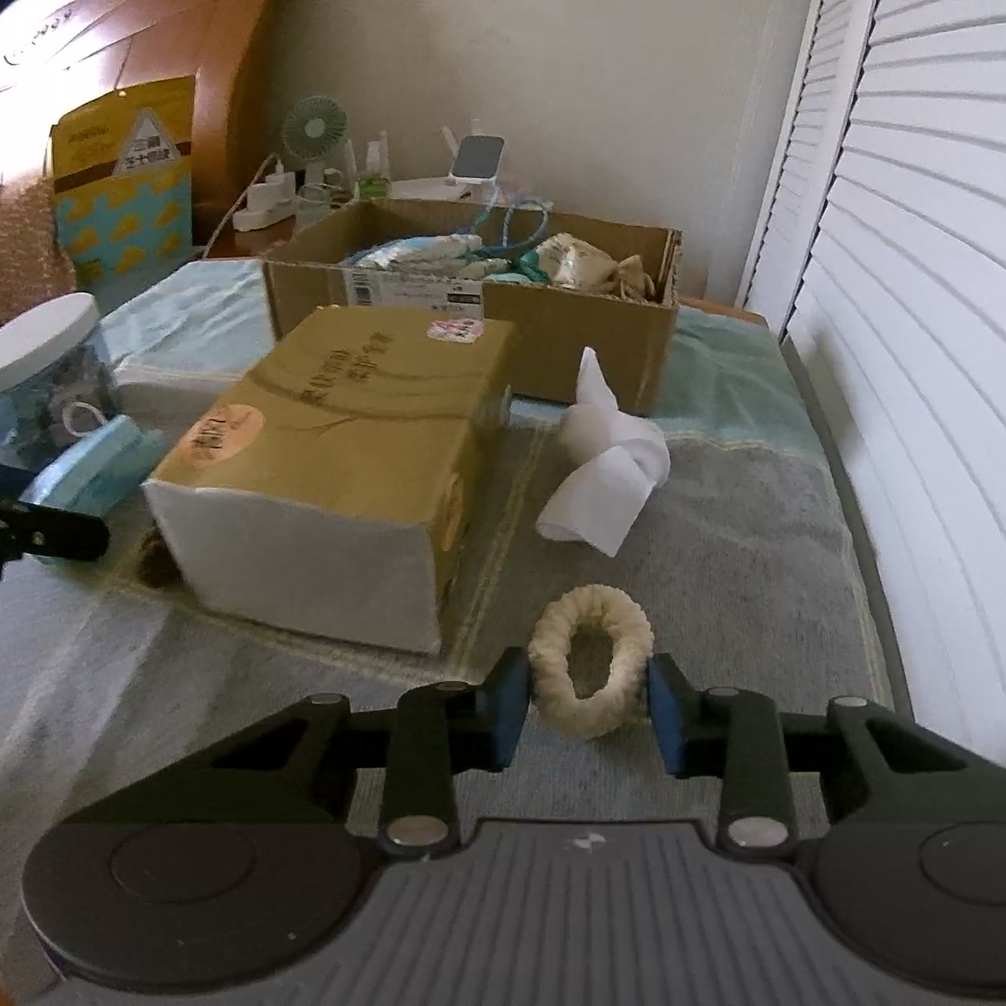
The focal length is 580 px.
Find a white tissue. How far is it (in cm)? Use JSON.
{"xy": [619, 452], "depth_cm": 20.1}
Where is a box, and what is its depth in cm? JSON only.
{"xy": [319, 501], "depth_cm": 13.9}
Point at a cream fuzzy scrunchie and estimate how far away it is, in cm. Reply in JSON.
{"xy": [598, 606], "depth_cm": 15.5}
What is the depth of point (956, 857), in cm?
4.5
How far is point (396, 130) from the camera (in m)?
0.785
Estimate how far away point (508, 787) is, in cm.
14.9
